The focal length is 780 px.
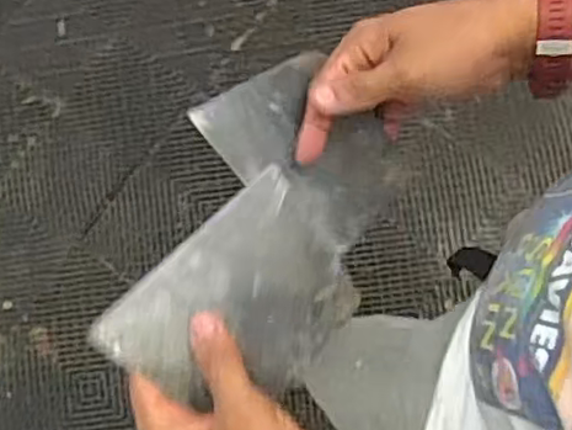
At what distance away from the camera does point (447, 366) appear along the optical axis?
63.7cm

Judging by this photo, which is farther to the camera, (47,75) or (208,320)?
(47,75)

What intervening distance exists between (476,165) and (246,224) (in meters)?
1.087

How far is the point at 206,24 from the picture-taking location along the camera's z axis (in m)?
1.565

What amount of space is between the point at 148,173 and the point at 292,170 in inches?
40.58

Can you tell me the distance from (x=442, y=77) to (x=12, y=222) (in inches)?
49.59

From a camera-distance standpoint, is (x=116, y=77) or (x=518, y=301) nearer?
(x=518, y=301)

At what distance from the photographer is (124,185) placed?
5.015 feet

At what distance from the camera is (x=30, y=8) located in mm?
1591

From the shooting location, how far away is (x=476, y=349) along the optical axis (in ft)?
1.653

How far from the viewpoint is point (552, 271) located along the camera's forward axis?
424 millimetres

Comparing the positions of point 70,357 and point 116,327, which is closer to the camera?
point 116,327

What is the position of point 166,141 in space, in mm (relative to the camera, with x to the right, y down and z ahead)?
(-240, -149, 1570)

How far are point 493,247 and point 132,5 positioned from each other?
86.3 cm

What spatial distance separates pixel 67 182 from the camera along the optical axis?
1.570m

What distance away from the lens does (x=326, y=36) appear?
1612mm

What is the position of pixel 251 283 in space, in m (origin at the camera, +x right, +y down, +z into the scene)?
(-0.020, 0.040, 0.454)

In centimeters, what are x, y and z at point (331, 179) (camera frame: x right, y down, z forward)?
(3.2, -2.5, 54.1)

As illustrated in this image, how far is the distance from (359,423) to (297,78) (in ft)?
1.209

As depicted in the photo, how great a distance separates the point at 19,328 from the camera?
1.512 meters

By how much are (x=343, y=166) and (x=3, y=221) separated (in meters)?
1.180
